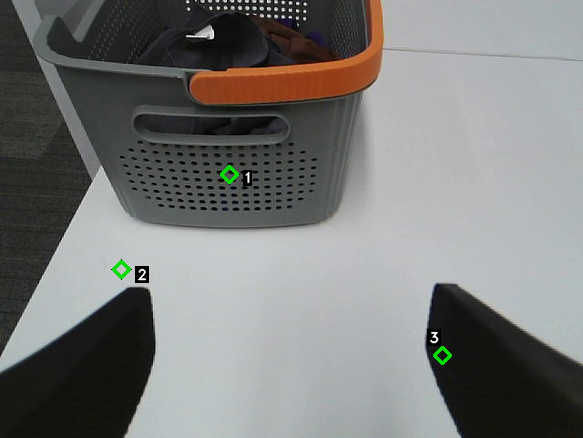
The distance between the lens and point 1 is 39 cm.
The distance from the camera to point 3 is 11 cm.
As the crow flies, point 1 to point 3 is 30 cm.
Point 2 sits 43 cm from the camera.
